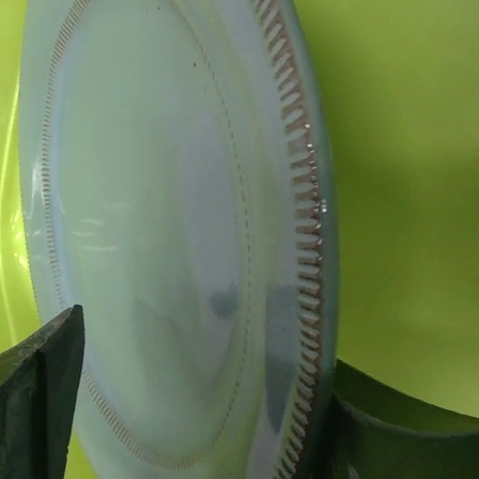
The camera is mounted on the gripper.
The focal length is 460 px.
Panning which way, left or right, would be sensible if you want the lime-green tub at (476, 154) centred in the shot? Right.
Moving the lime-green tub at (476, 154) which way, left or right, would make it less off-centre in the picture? Left.
